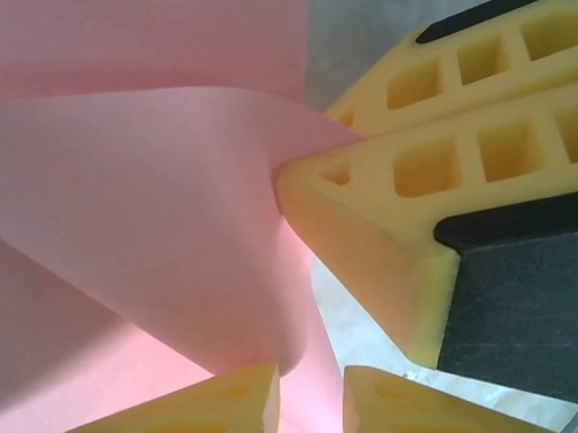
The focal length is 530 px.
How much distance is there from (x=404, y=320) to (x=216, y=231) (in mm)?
40

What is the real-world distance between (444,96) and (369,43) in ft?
0.146

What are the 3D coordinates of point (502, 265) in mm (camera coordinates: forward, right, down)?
(62, 25, 6)

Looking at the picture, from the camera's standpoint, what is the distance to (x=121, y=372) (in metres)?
0.108

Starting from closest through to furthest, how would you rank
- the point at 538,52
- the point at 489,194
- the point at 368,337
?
the point at 489,194, the point at 538,52, the point at 368,337

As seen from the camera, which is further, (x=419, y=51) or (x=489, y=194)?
(x=419, y=51)

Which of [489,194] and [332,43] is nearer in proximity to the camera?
[489,194]

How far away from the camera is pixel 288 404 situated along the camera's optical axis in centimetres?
13.2

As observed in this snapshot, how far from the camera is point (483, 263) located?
0.204 feet

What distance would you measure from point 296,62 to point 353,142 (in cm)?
3.1

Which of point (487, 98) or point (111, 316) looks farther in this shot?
point (111, 316)

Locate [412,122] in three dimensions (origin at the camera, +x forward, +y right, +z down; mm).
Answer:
(84, 20, -15)

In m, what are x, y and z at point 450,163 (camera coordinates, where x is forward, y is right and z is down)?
(0.078, 0.024, -0.008)

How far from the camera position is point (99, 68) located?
0.086 metres

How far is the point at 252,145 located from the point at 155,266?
28mm

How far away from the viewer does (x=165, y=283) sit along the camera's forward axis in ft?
0.321

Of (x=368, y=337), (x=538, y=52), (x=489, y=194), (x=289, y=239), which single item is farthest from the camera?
(x=368, y=337)

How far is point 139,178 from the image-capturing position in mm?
88

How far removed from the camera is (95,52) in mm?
85

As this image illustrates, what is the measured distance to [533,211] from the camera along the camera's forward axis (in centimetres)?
6.1

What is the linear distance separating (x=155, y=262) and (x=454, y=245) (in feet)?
0.179

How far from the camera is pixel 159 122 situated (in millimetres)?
86

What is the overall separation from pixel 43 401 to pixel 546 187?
9.3cm
